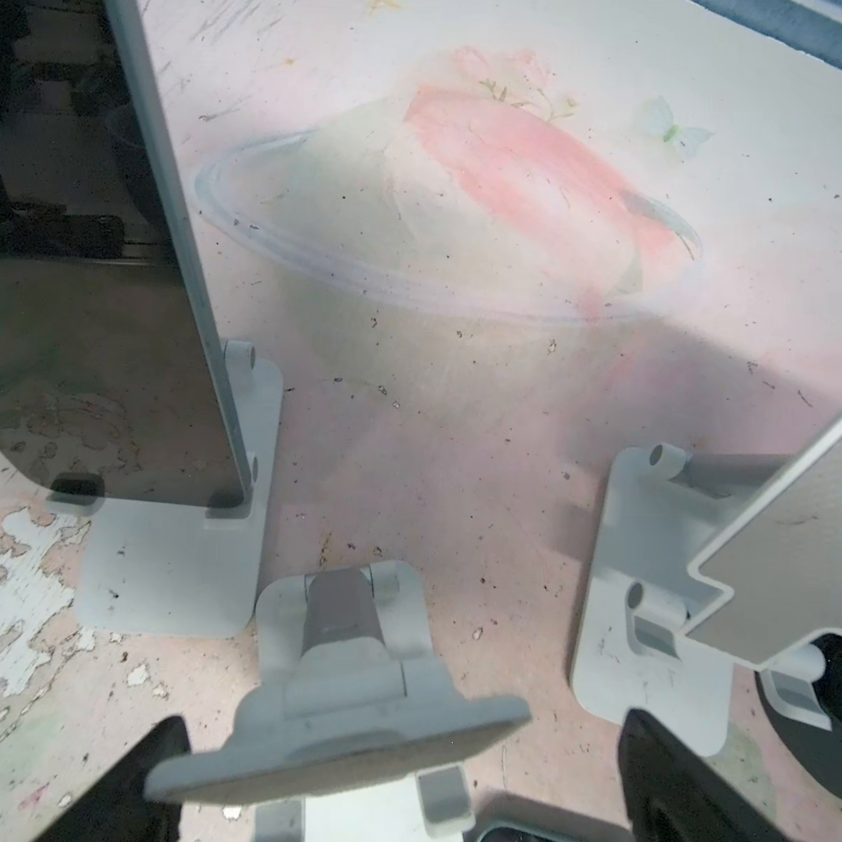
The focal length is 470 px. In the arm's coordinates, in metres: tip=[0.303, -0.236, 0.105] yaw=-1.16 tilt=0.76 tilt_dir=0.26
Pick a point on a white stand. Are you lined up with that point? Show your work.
White stand: pixel (169, 577)
Where the gripper would land, going straight down: (397, 734)
Error right in the picture ~ -0.076 m
Error up in the picture ~ 0.034 m
Picture right, in the arm's axes = (cos(yaw), sin(yaw)) = (cos(-1.16), sin(-1.16)) = (0.399, -0.917)
Picture up, in the arm's axes = (-sin(yaw), cos(yaw)) = (0.917, 0.399)
Move = error right * picture right + error up * picture up = -0.076 * (0.399, -0.917) + 0.034 * (0.917, 0.399) = (0.001, 0.083) m
Goal = tip + move = (0.303, -0.236) + (0.001, 0.083) = (0.304, -0.153) m
Distance to move = sqrt(0.001**2 + 0.083**2) = 0.083 m
Lined up (within 0.02 m)? 0.083 >= 0.02, so no
